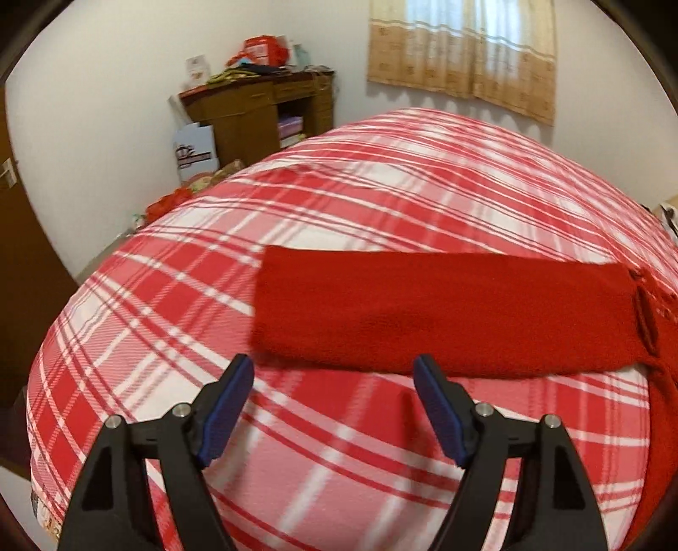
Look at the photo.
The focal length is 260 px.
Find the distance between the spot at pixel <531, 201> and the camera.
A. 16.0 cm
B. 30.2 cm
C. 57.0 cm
B
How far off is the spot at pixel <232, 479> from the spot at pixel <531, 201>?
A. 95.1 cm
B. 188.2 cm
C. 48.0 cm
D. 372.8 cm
C
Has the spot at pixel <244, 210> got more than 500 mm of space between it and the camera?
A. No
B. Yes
A
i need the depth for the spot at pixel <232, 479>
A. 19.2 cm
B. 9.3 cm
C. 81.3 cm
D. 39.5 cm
B
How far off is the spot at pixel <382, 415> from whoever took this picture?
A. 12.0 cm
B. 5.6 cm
A
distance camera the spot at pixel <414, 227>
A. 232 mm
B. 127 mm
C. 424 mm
A
